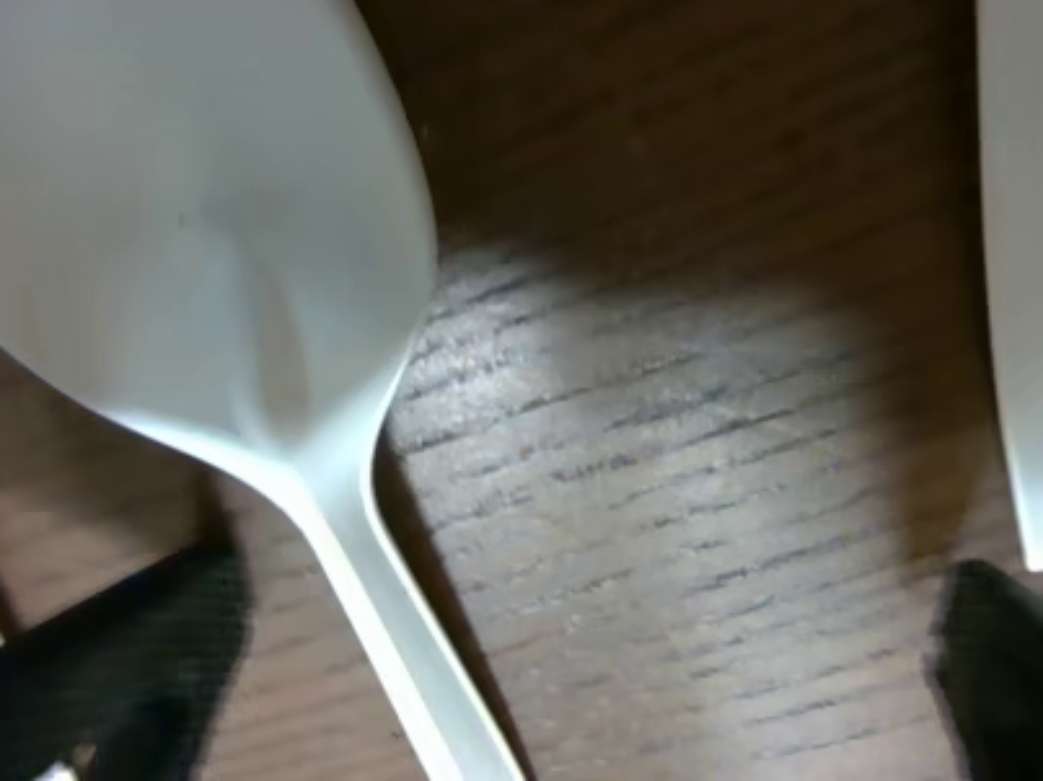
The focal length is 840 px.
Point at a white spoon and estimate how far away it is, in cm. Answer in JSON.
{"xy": [153, 187], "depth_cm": 6.5}
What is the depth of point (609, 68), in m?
0.069
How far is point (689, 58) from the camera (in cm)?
6.9
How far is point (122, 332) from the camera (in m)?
0.071
